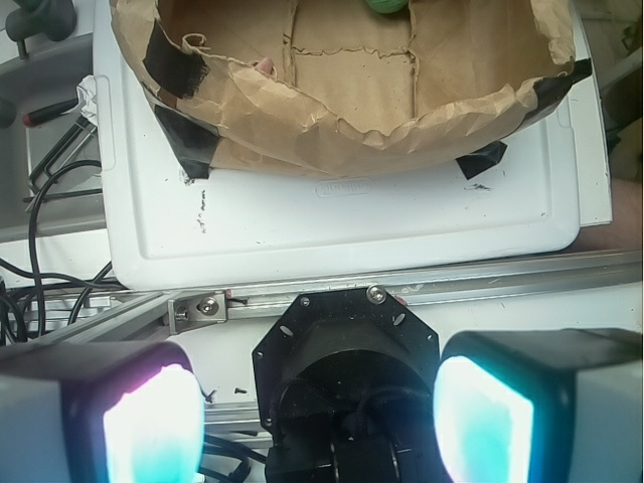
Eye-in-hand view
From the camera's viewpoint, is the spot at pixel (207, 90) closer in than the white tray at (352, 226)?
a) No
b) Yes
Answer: b
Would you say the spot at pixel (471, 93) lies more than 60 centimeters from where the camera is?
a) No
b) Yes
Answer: a
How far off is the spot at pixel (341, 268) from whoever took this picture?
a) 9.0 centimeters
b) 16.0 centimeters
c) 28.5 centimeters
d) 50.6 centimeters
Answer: c
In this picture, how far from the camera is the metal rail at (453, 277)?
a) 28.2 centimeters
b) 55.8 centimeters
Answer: a
